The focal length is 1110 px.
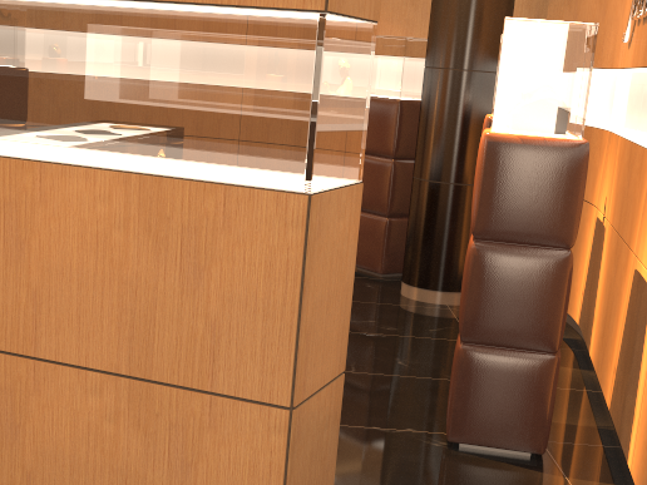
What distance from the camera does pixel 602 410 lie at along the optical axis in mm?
6179

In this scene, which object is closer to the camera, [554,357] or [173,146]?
[173,146]

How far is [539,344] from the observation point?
5.15 metres

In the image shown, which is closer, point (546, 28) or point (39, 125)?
point (39, 125)

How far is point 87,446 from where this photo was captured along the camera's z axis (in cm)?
284

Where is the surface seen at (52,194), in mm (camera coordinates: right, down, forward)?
(-683, -120, 2778)

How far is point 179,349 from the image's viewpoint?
271 cm

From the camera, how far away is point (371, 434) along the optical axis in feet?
17.7

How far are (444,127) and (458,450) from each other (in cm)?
367

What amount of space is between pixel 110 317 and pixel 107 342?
68 mm

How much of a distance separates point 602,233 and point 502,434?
7.69 feet

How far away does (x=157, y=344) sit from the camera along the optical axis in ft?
8.96

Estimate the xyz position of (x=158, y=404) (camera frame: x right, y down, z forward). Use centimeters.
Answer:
(-41, 41, 275)

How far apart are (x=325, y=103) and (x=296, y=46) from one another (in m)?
0.14

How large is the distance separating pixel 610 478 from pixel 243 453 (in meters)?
2.90

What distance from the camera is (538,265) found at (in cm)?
510

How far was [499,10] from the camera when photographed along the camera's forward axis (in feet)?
27.4

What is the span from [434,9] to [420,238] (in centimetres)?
171

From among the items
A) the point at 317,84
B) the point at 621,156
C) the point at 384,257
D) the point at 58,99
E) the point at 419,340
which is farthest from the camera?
the point at 384,257

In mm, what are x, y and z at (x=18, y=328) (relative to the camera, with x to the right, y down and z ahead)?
(-799, 225, 2861)

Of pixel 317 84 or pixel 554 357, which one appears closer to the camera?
pixel 317 84

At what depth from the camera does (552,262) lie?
509 cm

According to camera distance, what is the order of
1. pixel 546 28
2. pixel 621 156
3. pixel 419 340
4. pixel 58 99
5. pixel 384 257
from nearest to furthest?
pixel 58 99 < pixel 546 28 < pixel 621 156 < pixel 419 340 < pixel 384 257
